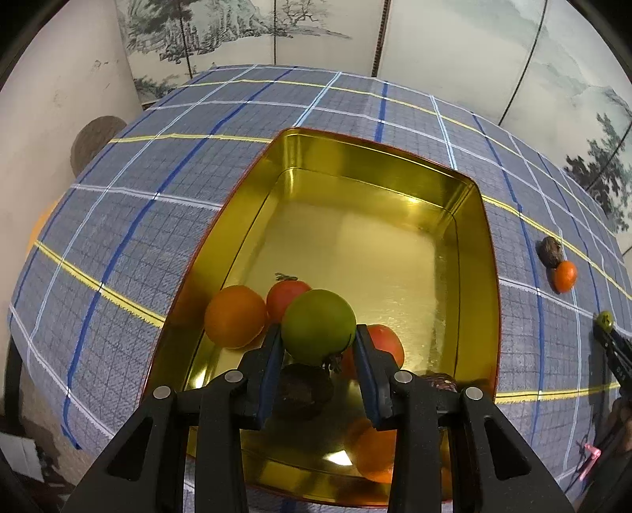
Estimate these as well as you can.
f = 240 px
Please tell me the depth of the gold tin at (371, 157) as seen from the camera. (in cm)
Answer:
18.8
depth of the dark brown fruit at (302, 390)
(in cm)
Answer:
11.4
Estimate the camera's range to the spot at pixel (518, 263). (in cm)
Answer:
19.0
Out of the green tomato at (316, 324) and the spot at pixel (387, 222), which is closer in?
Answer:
green tomato at (316, 324)
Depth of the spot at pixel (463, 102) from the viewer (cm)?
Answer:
58.7
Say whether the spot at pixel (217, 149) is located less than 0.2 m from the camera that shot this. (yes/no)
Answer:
No.
